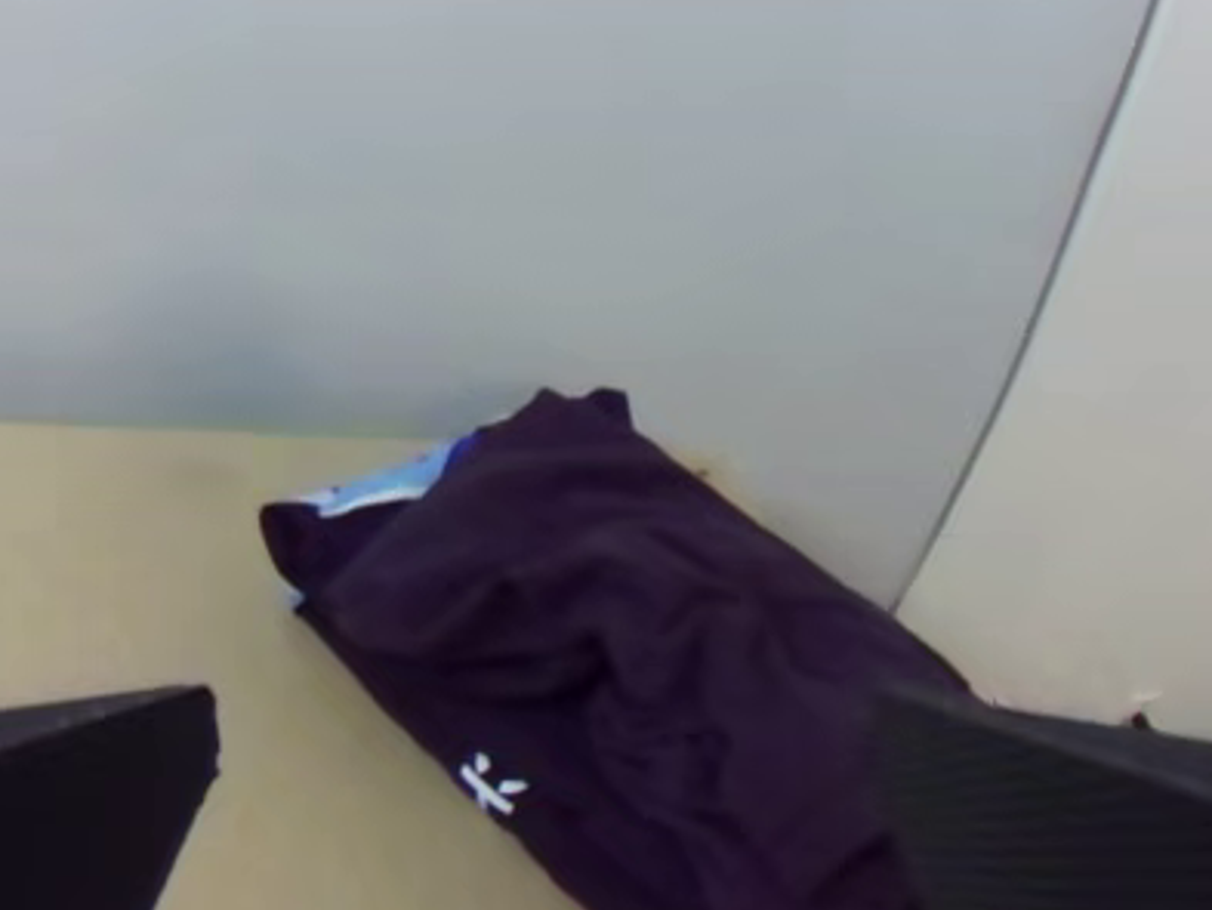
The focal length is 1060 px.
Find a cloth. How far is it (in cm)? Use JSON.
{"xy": [606, 646], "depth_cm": 35.5}
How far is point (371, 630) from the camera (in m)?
0.370
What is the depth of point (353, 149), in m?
0.554
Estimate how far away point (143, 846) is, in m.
0.088
